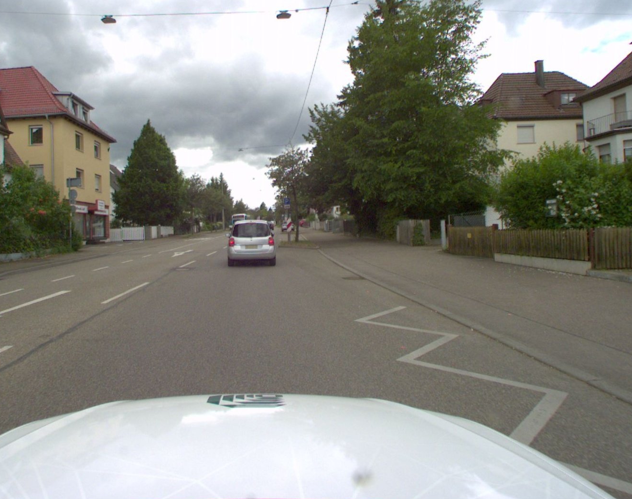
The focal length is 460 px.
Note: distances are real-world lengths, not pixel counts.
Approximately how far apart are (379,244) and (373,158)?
461 centimetres

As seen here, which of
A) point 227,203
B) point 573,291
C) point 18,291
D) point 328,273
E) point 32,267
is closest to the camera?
point 573,291

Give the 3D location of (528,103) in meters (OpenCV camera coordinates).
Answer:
(15.50, -10.89, 37.27)

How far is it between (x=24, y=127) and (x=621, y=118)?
38.0m

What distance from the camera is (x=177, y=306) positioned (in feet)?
27.6

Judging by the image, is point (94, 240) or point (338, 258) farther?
point (94, 240)

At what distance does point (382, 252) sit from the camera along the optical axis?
19503 mm

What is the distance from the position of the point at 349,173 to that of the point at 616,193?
1571cm

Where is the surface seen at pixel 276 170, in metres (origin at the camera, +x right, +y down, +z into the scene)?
(-2.46, -4.56, 26.80)

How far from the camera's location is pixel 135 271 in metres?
14.6

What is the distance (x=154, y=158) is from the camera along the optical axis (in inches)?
1778

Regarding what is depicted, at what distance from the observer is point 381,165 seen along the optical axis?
77.7 ft

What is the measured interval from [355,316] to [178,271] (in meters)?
8.09

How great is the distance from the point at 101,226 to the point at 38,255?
1832cm

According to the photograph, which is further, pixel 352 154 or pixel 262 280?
pixel 352 154

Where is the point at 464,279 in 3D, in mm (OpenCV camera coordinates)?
(3320, 651, 11591)

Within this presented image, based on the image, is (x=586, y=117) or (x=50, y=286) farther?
(x=586, y=117)

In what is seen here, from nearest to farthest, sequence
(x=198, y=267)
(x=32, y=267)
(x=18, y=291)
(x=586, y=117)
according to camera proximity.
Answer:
(x=18, y=291) → (x=198, y=267) → (x=32, y=267) → (x=586, y=117)

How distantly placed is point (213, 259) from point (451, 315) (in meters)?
13.1

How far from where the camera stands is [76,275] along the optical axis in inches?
553

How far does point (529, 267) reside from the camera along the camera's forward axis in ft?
43.6

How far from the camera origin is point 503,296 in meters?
9.20

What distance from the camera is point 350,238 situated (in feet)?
99.8
